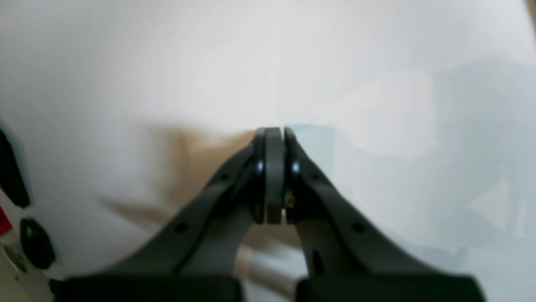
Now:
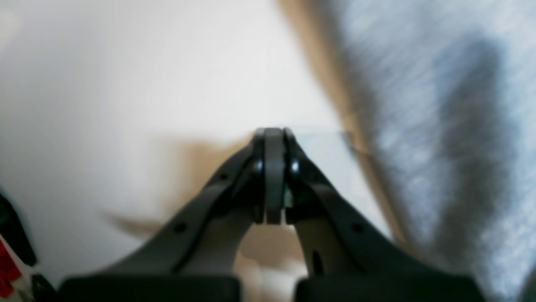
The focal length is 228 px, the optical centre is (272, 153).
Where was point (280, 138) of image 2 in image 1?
on the gripper
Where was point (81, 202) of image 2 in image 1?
[127, 93]
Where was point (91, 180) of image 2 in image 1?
[150, 59]
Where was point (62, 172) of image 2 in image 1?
[110, 49]
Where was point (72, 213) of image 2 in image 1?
[112, 109]
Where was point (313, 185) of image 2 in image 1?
on the gripper
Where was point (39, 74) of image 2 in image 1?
out of view
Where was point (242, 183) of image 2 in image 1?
on the gripper
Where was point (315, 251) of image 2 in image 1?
on the gripper
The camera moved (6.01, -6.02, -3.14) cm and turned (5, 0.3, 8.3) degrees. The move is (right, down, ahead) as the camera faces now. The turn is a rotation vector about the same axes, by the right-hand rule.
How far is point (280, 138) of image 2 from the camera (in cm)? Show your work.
In image 1: it moves with the camera, so can't triangulate
Estimated depth ≈ 10.6 cm
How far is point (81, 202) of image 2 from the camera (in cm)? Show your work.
In image 1: (127, 93)
Lens distortion: small
Corrected for the turn = (127, 93) rotated by (-5, -0.3, -8.3) degrees = (122, 135)
Shift in y = 135 - 202 = -67 px
Pixels from centre = 135 - 153 = -18 px
Depth = (focal length · move down - pixels from centre · move ahead) / shift = (228 · (-6.02) - (-18) · (-3.14)) / (-67) = (-1372.56 - 56.52) / (-67) = -1429.08 / (-67) = 21.3 cm
